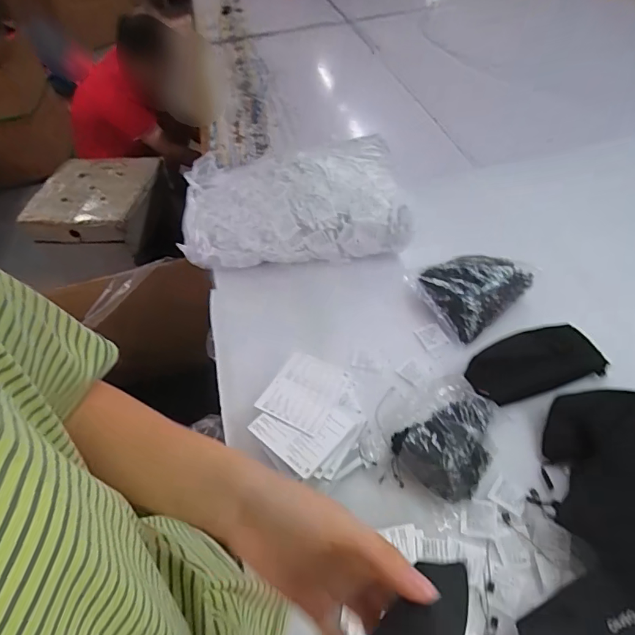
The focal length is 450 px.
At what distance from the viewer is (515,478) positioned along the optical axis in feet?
1.785

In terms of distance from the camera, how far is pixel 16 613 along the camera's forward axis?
17.7 cm

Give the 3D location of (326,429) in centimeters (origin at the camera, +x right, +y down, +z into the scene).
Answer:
(1.1, 13.4, 53.8)

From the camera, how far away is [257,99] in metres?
1.392

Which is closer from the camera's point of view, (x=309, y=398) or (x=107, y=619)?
(x=107, y=619)

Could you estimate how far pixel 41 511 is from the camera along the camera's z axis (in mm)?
201

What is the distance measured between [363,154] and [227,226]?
0.310m

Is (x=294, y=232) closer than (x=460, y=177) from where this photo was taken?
Yes

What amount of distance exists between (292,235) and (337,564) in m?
0.589

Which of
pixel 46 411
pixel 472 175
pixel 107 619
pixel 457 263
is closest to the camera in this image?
pixel 107 619

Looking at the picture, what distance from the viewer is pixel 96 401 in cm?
32.8

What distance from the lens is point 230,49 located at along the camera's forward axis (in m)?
1.663

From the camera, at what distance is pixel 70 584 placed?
19.8 cm

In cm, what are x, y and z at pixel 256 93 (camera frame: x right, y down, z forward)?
(-19.2, -70.6, 142.0)

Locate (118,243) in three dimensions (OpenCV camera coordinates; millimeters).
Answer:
(-693, -259, 1570)

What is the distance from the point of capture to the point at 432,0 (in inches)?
67.04

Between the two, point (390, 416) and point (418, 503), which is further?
point (390, 416)

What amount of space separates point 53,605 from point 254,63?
70.92 inches

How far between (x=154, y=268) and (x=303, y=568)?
3.136 ft

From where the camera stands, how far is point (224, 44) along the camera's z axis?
5.513 ft

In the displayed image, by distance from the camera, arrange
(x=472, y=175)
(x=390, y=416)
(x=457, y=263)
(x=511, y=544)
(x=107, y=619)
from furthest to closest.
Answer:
1. (x=472, y=175)
2. (x=457, y=263)
3. (x=390, y=416)
4. (x=511, y=544)
5. (x=107, y=619)

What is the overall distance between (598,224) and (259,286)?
2.790 ft

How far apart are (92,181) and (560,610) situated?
6.168 feet
